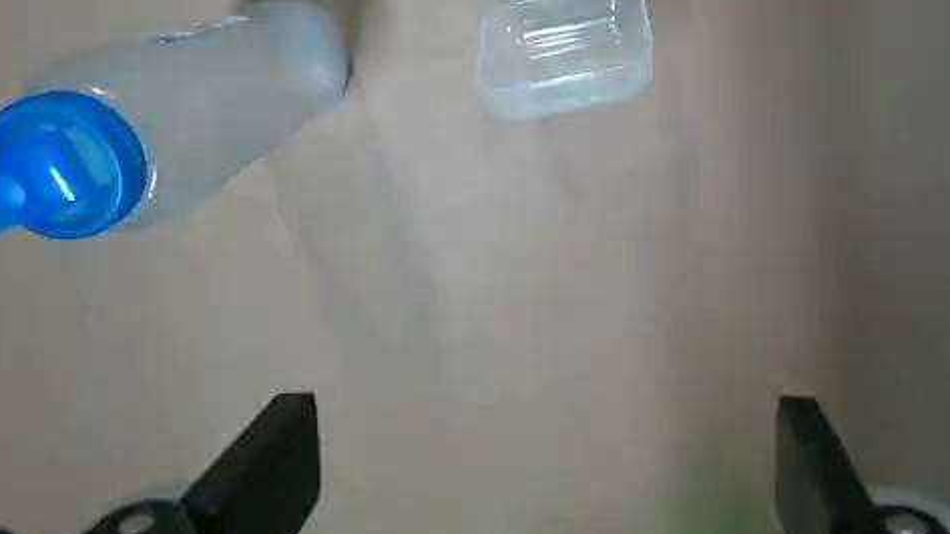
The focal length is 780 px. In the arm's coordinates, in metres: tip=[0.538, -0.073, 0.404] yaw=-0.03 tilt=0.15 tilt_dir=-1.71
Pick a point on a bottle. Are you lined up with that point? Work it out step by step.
Bottle: pixel (133, 129)
Where the gripper would land: (595, 107)
Error right in the picture ~ -0.194 m
Error up in the picture ~ 0.014 m (measured in the arm's xy plane; from this camera angle, the point appears below the landing spot)
Picture right, in the arm's axes = (cos(yaw), sin(yaw)) = (cos(-0.03), sin(-0.03)) = (1.000, -0.030)
Picture up, in the arm's axes = (-sin(yaw), cos(yaw)) = (0.030, 1.000)
Move = error right * picture right + error up * picture up = -0.194 * (1.000, -0.030) + 0.014 * (0.030, 1.000) = (-0.194, 0.020) m
Target = tip + move = (0.538, -0.073) + (-0.194, 0.020) = (0.344, -0.053) m
Distance to move = sqrt((-0.194)**2 + 0.020**2) = 0.195 m
Lined up (within 0.02 m)? 0.195 >= 0.02, so no
